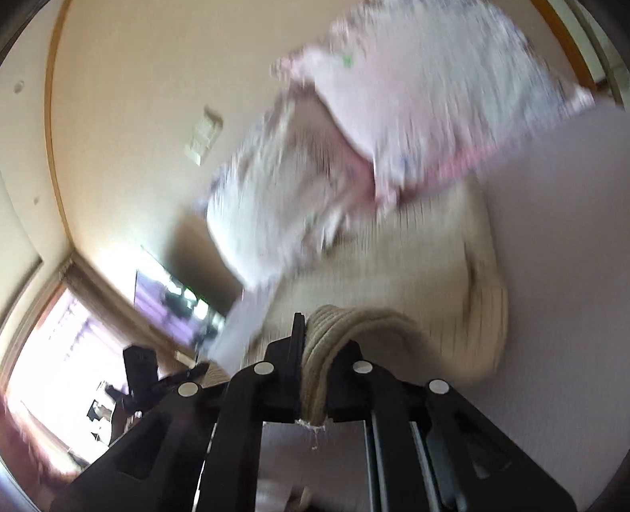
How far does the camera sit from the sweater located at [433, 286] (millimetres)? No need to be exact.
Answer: 227
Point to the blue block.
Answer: Not in view.
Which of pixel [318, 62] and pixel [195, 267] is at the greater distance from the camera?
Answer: pixel [195, 267]
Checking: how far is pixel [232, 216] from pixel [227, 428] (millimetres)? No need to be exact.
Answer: 594
